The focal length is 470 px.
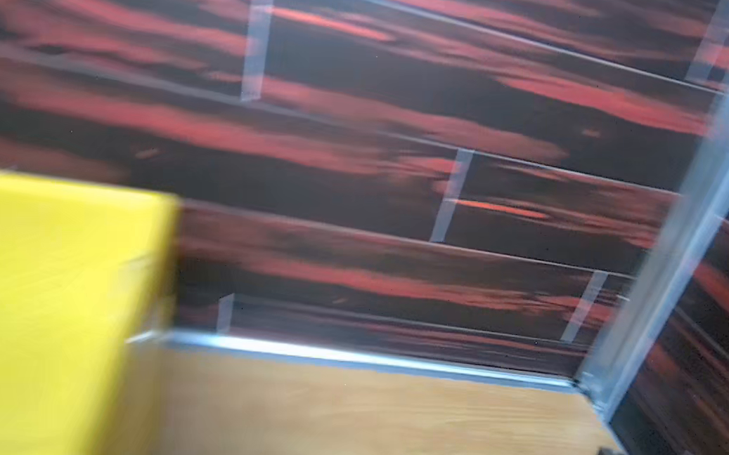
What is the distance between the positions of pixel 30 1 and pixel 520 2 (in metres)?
0.436

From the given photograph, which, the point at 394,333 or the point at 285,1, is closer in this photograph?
the point at 285,1

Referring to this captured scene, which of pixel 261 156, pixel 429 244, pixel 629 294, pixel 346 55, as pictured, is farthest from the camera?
pixel 629 294

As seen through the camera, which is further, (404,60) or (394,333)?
(394,333)

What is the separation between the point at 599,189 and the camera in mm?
546

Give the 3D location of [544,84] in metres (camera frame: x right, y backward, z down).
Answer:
(0.184, -0.482, -0.137)

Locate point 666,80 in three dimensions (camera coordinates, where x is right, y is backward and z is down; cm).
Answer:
(31.9, -49.7, -14.5)

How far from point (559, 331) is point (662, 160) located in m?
0.237

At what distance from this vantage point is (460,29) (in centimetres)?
44.8

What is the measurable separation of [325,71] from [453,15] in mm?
129

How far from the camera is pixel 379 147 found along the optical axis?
0.491 meters

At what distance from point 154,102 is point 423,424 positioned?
16.30 inches

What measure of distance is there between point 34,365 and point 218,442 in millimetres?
282

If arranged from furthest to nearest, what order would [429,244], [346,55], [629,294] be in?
[629,294], [429,244], [346,55]

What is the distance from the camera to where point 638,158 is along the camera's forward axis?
0.535m

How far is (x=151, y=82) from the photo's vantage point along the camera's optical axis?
438 millimetres

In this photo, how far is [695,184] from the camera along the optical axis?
54.0 cm

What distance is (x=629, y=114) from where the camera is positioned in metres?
0.509

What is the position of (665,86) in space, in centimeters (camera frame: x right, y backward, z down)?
(31.9, -50.0, -14.1)

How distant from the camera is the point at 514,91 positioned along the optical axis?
482mm

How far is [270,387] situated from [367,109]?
29.1 cm

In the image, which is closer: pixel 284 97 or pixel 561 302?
pixel 284 97

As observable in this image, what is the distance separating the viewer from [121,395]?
207 millimetres
